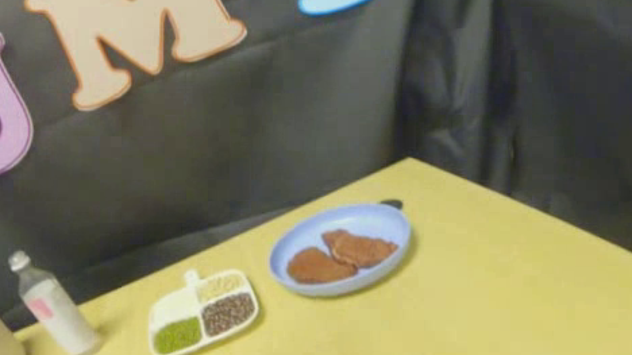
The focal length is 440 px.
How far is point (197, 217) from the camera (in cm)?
91.1
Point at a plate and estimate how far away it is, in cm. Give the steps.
Position in the image: (369, 220)
Edge pixels: (273, 273), (411, 227)
Span in the image = sqrt((411 - 273)^2 + (273 - 227)^2) = 145 px
Actual span ≈ 20.8 cm
Depth = focal length * actual span / span in the image = 440 * 20.8 / 145 = 63.1 cm
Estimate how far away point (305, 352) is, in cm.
47.9
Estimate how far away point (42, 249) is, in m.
0.85
